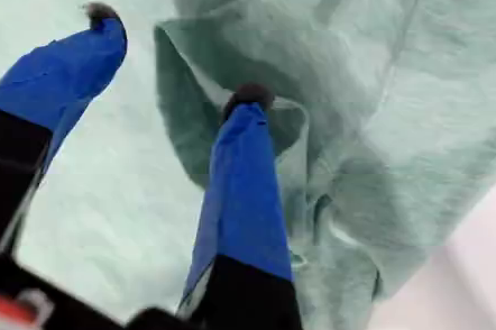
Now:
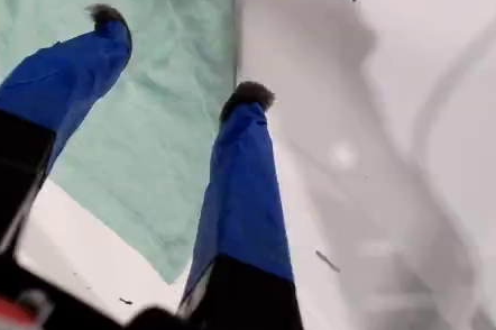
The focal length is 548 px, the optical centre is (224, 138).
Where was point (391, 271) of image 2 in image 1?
out of view
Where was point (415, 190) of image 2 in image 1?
out of view
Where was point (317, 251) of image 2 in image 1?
out of view
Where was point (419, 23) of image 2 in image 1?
out of view
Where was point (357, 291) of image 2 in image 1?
out of view
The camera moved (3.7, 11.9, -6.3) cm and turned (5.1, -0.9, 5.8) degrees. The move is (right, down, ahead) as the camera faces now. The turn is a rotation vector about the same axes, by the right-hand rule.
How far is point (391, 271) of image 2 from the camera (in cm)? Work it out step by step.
In image 1: out of view, so can't triangulate
Estimated depth ~ 31.1 cm
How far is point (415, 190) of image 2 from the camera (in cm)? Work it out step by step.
In image 1: out of view, so can't triangulate
Estimated depth ~ 29.1 cm
